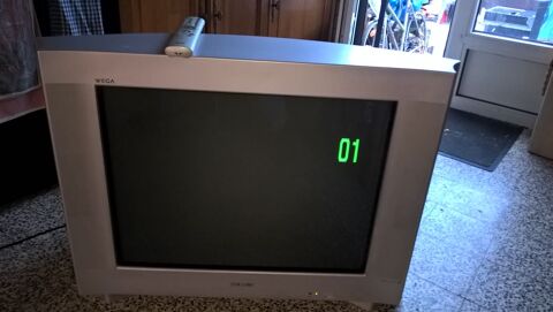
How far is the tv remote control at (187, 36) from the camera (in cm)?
86.3
